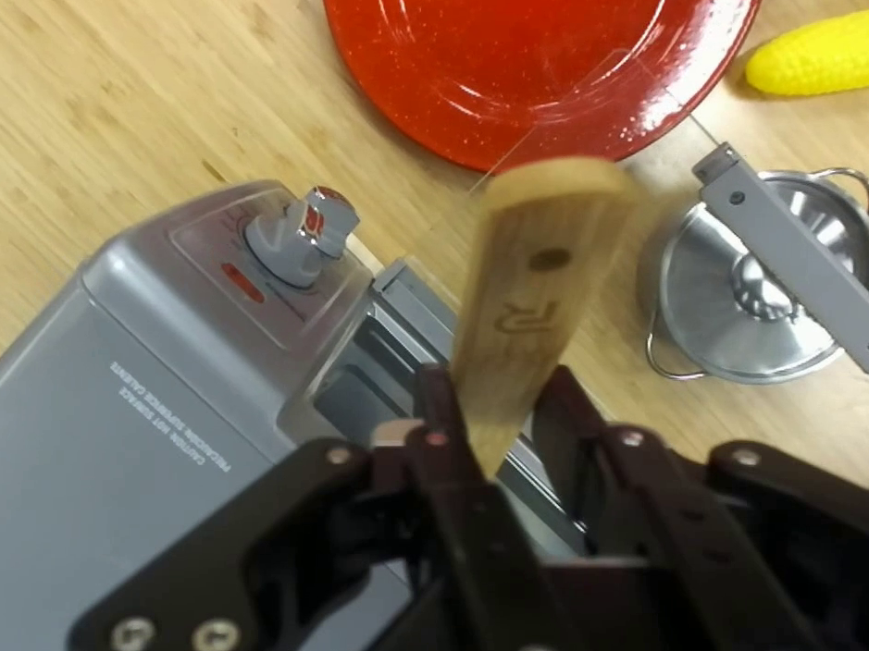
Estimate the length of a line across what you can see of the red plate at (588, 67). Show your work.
Actual size ~ 21.3 cm
Edges: (357, 81), (716, 81)
Size in pixels = 716 - 357 = 359 px
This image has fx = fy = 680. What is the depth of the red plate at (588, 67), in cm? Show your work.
Distance = focal length * actual size / size in pixels = 680 * 21.3 / 359 = 40.3 cm
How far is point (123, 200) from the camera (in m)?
0.459
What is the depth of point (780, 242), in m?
0.329
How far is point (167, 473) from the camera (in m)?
0.220
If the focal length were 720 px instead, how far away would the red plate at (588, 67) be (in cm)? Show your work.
Distance = focal length * actual size / size in pixels = 720 * 21.3 / 359 = 42.7 cm
